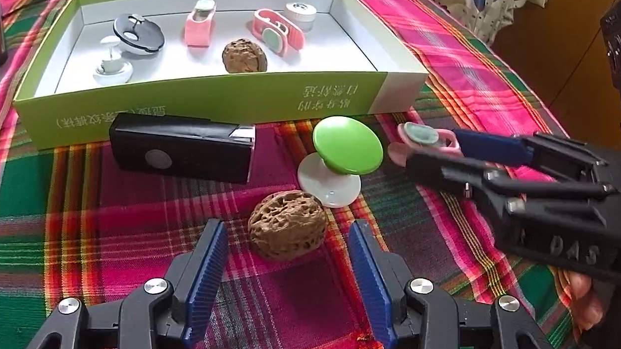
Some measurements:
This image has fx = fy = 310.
1. If I tell someone to run a cable straight from the camera to one object, which needs less cable, the walnut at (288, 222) or the black round lid?
the walnut
2. To widen the gap between the walnut and the black round lid by moving only the black round lid, should it be shoved left or right in the image?
left
3. Someone behind the camera is looking at the walnut. Which way should they turn their head to see the black round lid, right or left?
left
4. With pixel rows counted downward from the top edge, which has the smaller row number, the black round lid or the walnut?
the black round lid
5. If the camera moved only as far as the black round lid is away, would it still fall short of the walnut?
no
